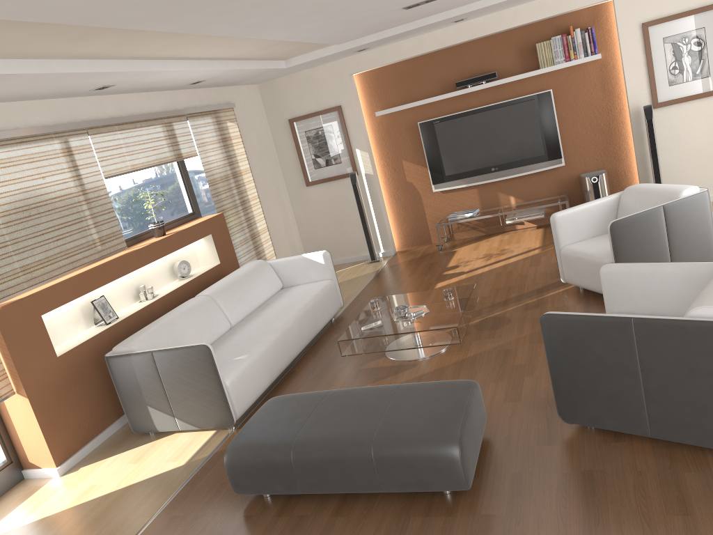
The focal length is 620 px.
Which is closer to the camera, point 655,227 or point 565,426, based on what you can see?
point 565,426

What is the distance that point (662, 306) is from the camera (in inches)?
132

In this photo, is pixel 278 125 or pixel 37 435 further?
pixel 278 125

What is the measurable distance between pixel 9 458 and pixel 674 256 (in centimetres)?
493

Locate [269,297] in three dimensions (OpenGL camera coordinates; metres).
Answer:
(-0.83, -0.29, -5.93)

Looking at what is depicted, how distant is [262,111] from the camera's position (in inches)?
312

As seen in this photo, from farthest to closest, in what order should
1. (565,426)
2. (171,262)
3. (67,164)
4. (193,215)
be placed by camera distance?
(193,215), (171,262), (67,164), (565,426)

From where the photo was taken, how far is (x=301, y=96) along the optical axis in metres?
7.76

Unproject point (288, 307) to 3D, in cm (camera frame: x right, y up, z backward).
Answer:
(-59, -35, -539)

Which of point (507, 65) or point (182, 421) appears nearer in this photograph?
point (182, 421)

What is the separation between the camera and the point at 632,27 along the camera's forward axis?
643cm

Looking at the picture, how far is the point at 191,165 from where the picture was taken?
6.75 meters

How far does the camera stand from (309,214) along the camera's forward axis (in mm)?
8228

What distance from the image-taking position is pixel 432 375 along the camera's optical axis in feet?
13.9

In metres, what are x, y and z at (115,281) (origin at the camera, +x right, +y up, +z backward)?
(-2.07, -0.12, -5.29)

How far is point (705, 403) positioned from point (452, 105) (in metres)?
5.46

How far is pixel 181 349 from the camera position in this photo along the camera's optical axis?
4064mm

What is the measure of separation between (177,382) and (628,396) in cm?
278

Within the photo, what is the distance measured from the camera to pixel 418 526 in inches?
109

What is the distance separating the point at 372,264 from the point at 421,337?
3391 millimetres

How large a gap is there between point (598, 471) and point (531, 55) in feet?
17.9

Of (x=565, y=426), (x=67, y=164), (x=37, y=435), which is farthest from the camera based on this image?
(x=67, y=164)

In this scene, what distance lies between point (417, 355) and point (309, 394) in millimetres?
1249
